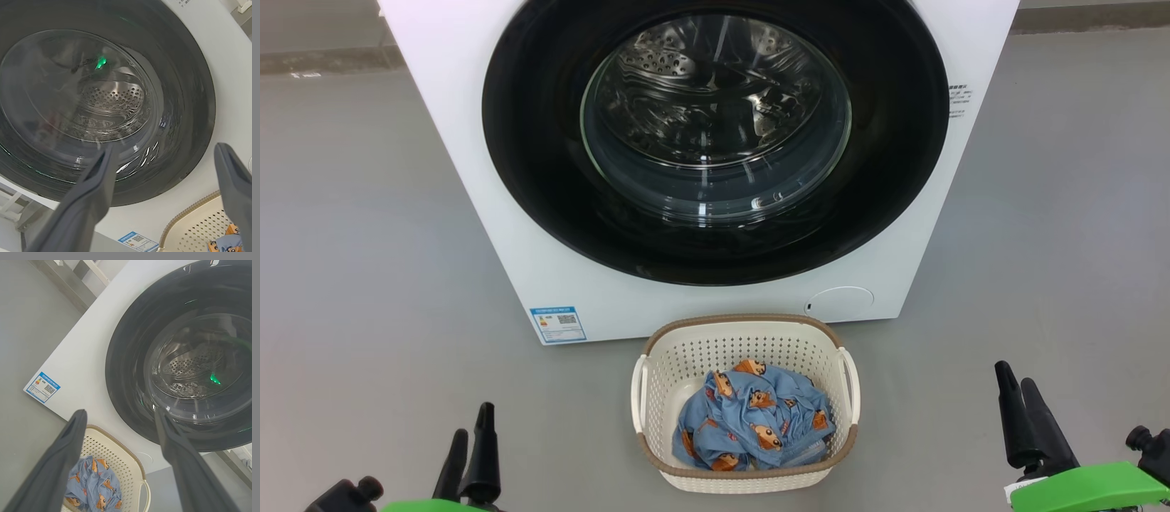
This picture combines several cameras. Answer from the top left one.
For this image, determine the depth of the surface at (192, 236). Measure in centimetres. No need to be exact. 56 centimetres.
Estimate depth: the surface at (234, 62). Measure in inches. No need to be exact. 15 inches.
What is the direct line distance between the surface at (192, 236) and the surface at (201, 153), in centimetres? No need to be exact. 24 centimetres.
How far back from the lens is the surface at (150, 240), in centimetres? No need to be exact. 69 centimetres.
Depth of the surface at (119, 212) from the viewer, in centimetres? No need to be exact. 62 centimetres.
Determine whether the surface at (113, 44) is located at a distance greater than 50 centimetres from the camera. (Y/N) N.
